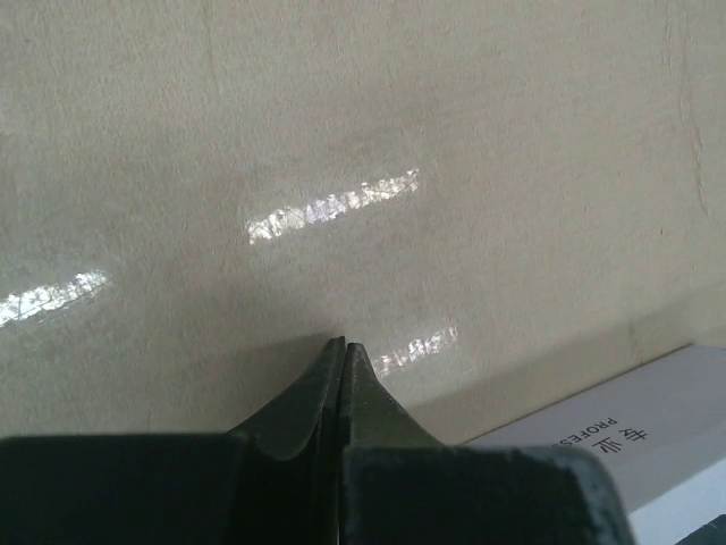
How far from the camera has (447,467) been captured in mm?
32

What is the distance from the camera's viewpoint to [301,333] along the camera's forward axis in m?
0.145

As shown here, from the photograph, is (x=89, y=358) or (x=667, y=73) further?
(x=667, y=73)

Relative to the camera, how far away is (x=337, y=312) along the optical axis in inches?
5.84

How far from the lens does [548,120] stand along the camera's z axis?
17.0cm

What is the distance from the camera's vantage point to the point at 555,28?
166mm

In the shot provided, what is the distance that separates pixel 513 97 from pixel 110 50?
0.131 metres

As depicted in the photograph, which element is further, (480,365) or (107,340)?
(480,365)

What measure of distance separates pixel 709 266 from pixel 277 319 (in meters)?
0.207

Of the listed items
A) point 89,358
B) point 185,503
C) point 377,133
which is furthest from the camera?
point 377,133

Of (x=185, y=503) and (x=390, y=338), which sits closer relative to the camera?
(x=185, y=503)

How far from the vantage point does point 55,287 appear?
0.120 m

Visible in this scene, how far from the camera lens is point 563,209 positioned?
6.95 inches

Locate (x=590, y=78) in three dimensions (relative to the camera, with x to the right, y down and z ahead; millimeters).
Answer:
(88, -79, 175)

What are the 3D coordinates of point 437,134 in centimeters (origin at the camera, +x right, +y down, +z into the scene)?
(2.3, -4.9, 15.4)

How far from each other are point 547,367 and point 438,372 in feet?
0.168

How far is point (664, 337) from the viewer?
8.10 inches

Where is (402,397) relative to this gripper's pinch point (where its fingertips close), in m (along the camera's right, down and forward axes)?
(0.020, 0.020, 0.012)

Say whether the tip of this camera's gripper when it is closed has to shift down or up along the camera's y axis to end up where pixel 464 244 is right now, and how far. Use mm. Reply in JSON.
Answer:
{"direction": "up", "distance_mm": 36}

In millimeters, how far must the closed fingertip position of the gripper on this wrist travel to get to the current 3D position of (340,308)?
14

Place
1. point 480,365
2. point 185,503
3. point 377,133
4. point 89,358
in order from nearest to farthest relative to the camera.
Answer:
1. point 185,503
2. point 89,358
3. point 377,133
4. point 480,365

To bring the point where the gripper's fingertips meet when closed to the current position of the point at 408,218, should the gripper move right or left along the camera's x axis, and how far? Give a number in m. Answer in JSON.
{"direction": "right", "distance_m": 0.022}

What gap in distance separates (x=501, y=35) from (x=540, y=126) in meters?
0.036

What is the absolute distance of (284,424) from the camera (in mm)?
80

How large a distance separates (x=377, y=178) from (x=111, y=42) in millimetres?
84

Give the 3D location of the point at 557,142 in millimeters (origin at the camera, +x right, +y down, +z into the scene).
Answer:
(73, -52, 172)

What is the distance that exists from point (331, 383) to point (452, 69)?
11.5 cm
